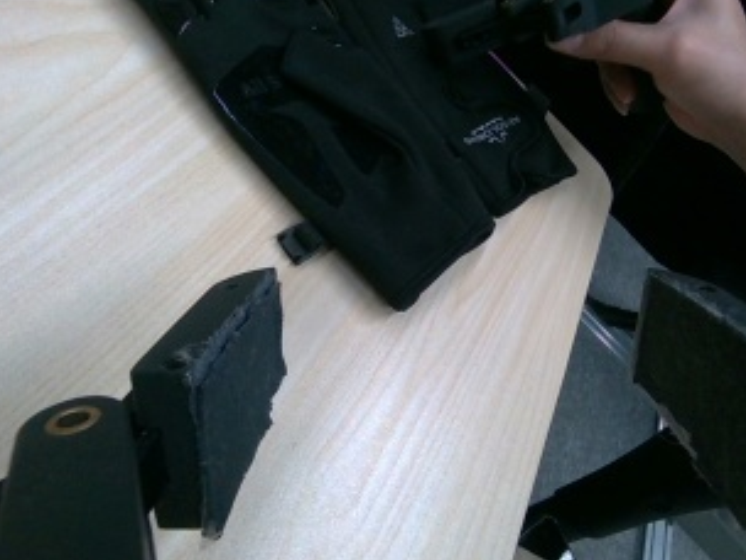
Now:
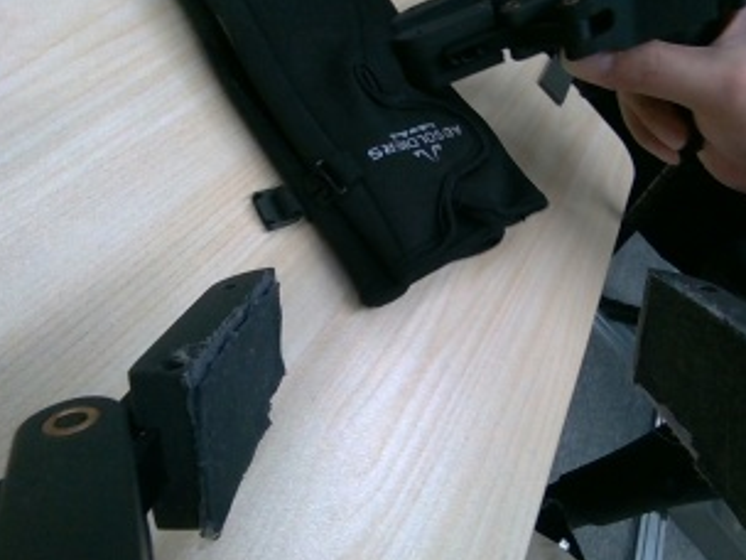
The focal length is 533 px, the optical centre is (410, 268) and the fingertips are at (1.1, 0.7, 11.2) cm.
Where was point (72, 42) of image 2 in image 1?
[56, 118]
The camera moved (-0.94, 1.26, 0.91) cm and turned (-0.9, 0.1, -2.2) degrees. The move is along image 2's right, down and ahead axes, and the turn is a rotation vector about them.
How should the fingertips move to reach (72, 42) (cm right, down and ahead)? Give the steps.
Match in image 1: (56, 118)
Lens distortion: small
With the camera's turn undone = (56, 118) rotated by (0.9, -0.1, 2.2) degrees = (59, 95)
Parallax in y = 95 − 42 = 53 px
Pixels from centre = 95 − 268 = -173 px
Depth = (focal length × move down − pixels from centre × move ahead) / parallax = (533 × 1.26 − (-173) × 0.91) / 53 = (671.58 − (-157.43)) / 53 = 829.01 / 53 = 15.6 cm
Right of the camera = (x − centre x) × depth / focal length = (72 − 410) × 15.6 / 533 = -9.9 cm
Down from the camera = (y − centre y) × depth / focal length = (42 − 268) × 15.6 / 533 = -6.6 cm
From the fingertips = (right, down, depth) − fingertips = (-9.9, -6.6, 15.6) − (1.1, 0.7, 11.2) = (-11.0, -7.3, 4.4) cm
Would closing now pinch that exact spot? no
